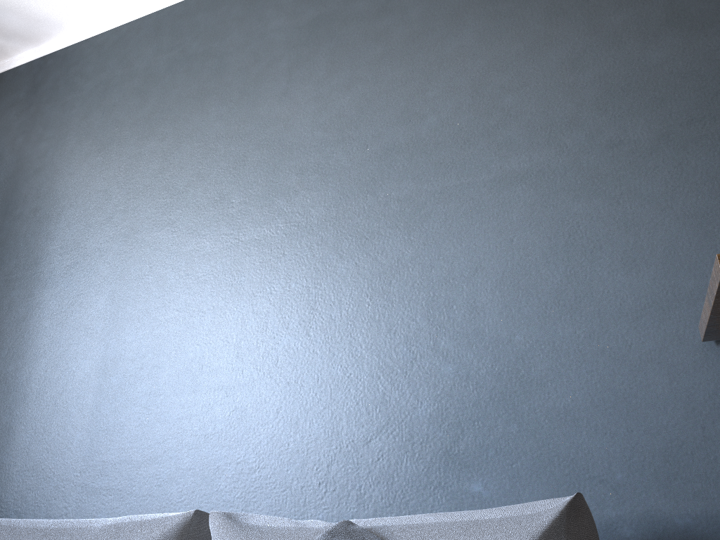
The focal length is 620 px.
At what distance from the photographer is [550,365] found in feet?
5.24

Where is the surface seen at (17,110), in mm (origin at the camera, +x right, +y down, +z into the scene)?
(-1644, -813, 2997)

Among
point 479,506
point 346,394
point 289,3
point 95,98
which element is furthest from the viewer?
point 95,98

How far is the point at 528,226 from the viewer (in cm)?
175

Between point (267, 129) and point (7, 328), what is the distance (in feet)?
4.30

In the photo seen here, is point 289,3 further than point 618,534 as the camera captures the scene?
Yes

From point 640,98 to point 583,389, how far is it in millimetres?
841

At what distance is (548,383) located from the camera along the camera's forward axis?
158 cm

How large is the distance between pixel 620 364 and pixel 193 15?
226cm

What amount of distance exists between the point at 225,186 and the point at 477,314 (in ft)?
3.53

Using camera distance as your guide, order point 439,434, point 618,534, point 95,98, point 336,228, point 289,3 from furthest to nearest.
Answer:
point 95,98 > point 289,3 > point 336,228 > point 439,434 > point 618,534

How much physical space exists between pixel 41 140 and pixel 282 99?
4.16 ft

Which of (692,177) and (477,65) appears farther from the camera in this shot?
(477,65)

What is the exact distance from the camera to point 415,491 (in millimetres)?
1622

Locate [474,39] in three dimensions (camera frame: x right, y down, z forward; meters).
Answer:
(0.38, -0.80, 2.06)

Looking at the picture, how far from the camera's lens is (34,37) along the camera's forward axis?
9.96ft

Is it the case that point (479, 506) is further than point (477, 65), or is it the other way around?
point (477, 65)

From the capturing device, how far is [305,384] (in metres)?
1.86

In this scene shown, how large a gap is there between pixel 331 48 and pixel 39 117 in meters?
1.52

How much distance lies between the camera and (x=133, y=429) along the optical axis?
206 cm

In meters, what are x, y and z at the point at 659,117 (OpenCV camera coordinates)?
(0.82, -0.45, 1.71)

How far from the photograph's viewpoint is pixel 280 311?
6.52ft

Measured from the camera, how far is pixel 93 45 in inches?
116
